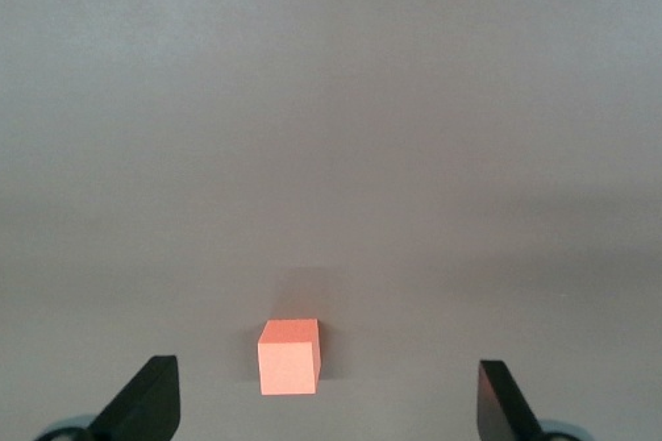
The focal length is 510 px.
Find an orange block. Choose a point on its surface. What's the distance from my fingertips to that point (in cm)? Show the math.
Where the fingertips would meet: at (333, 369), depth ≈ 16.4 cm
Orange block: at (288, 345), depth ≈ 56.1 cm
Forward = object depth - fingertip depth = 56.1 - 16.4 = 39.7 cm
Right of the fingertips ≈ -7.5 cm
Down from the fingertips ≈ 11.9 cm
Straight-line distance = √(forward² + right² + down²) = √(39.7² + (-7.5)² + 11.9²) = 42.1 cm
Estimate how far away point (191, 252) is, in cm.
59.7
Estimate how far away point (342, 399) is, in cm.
63.8
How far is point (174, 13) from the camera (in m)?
0.54
